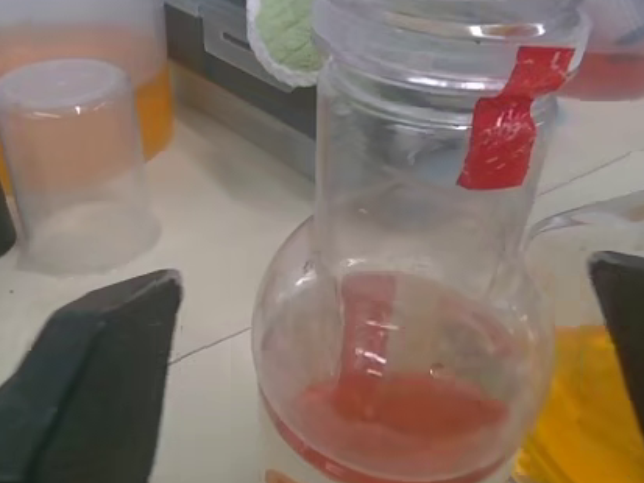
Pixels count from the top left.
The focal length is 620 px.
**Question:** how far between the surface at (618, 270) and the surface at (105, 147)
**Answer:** 259 mm

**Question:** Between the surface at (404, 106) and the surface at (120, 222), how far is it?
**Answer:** 268 mm

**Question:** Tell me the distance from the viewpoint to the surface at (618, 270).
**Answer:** 94 mm

